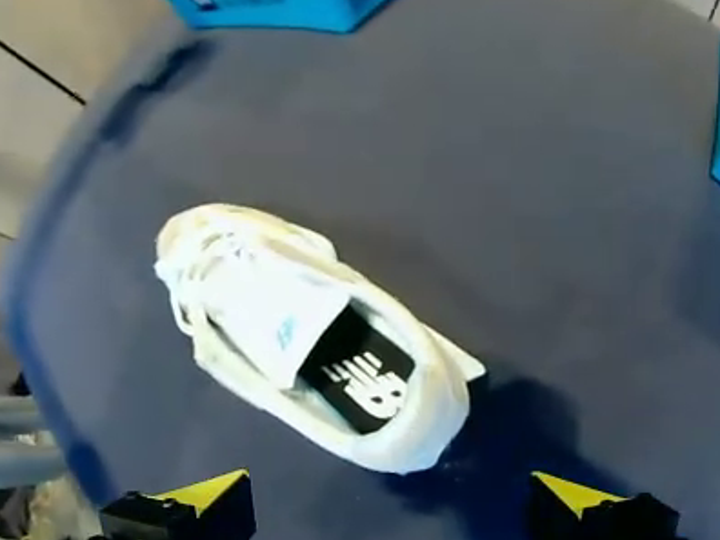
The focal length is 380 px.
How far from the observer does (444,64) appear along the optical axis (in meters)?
0.341

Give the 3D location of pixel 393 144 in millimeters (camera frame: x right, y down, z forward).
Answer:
(28, -111, 324)

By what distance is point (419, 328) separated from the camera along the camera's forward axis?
181mm

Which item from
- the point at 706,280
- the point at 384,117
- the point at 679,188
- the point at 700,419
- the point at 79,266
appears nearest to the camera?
the point at 700,419

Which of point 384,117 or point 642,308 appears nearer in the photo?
point 642,308

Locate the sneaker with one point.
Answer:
[313, 357]

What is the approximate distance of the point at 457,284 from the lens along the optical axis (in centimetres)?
27.0

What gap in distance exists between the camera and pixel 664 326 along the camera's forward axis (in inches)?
8.36

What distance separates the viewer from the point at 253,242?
0.695ft

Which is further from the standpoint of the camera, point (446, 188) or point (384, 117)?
point (384, 117)

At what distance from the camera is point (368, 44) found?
38.1 centimetres

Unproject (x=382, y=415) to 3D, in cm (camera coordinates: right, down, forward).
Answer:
(1.3, 8.6, 21.5)

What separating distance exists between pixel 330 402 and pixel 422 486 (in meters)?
0.093

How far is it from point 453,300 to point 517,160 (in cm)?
13.0

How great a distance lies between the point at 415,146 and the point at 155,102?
16.83 inches

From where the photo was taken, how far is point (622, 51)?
0.964 feet

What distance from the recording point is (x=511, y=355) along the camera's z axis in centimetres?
24.2

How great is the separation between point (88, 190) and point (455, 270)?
559 millimetres
